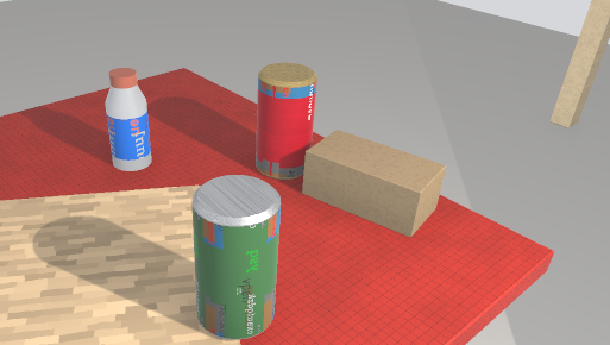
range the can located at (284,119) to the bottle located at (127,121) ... 17.8 cm.
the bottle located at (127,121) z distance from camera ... 63.8 cm.
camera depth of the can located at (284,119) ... 63.4 cm.
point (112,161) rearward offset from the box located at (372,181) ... 9.3 cm.
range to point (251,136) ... 76.9 cm.
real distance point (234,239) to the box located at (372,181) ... 23.1 cm.
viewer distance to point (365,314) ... 49.5 cm.
